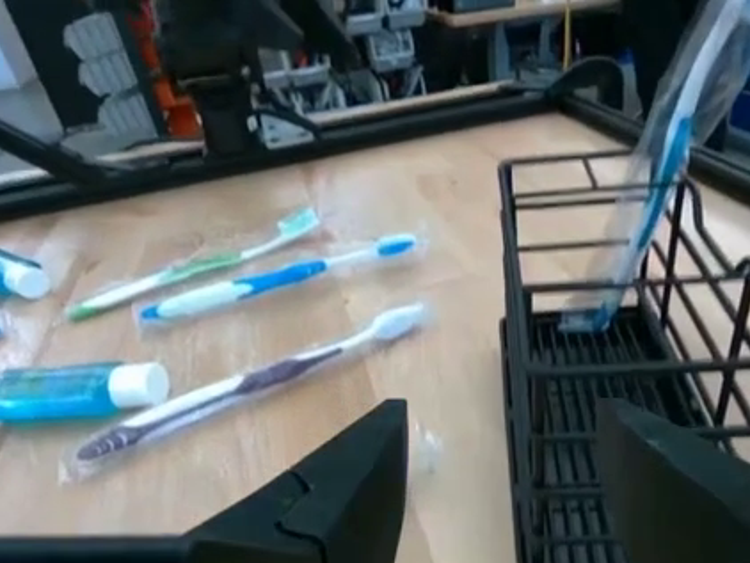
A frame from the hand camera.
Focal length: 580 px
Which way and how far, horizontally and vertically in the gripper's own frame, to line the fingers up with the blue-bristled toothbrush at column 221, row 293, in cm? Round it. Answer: 16 centimetres left; 6 centimetres down
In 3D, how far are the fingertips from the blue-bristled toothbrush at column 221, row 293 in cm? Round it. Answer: 31 centimetres
